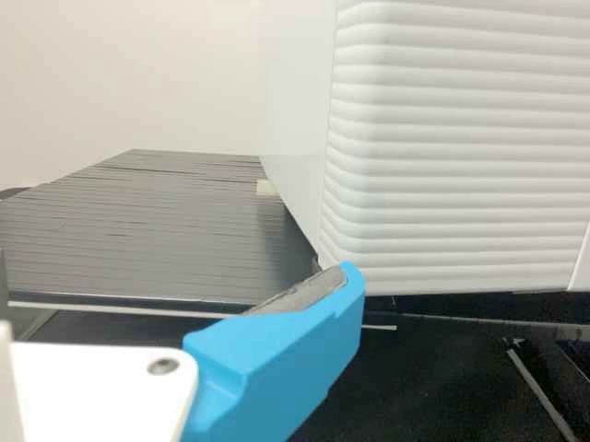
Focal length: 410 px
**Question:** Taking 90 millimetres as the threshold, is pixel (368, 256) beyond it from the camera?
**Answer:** Yes.

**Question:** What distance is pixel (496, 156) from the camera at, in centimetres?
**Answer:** 18.2 centimetres.

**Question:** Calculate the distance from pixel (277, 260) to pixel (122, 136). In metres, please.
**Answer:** 0.683 metres.

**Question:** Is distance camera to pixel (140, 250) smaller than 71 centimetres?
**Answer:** Yes.

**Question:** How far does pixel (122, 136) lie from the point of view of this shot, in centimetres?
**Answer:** 88.8 centimetres.

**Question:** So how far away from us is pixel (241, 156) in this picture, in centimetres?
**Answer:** 80.1 centimetres.

